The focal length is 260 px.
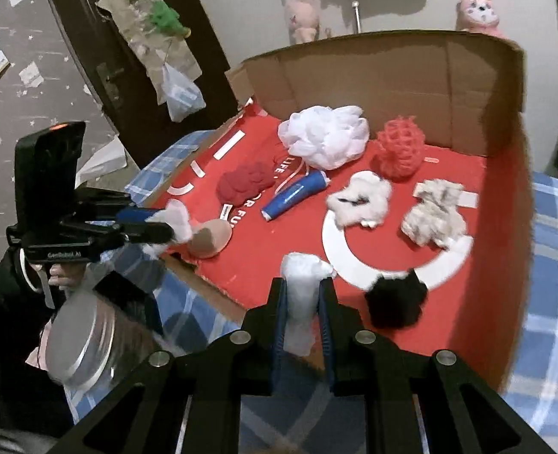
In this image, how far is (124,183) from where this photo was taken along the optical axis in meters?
1.135

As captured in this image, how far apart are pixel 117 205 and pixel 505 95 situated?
0.390m

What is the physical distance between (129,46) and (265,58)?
118.0cm

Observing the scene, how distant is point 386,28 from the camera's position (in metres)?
0.777

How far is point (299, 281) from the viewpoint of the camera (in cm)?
11.4

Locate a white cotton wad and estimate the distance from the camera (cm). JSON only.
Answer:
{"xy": [302, 288], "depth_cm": 11.3}

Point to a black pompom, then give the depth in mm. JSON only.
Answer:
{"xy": [396, 301], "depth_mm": 144}

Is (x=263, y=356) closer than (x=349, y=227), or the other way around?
(x=263, y=356)

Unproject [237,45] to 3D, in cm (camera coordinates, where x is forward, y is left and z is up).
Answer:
(128.4, 26.7, 106.8)

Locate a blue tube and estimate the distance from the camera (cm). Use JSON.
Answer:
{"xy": [294, 196], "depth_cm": 27.0}

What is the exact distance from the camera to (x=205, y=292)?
0.203 meters

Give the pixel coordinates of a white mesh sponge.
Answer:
(324, 138)

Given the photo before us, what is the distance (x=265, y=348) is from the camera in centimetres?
7.7

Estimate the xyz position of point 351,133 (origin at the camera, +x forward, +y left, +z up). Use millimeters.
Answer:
(264, -76, 100)

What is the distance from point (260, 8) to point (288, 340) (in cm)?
147.8

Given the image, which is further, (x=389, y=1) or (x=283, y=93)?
(x=389, y=1)

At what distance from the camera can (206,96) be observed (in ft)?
4.606

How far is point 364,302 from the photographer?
182mm

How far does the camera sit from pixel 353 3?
72.7 cm

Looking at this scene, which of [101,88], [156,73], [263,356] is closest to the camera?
[263,356]

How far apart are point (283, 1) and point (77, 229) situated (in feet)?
4.345

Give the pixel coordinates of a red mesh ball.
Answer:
(399,149)
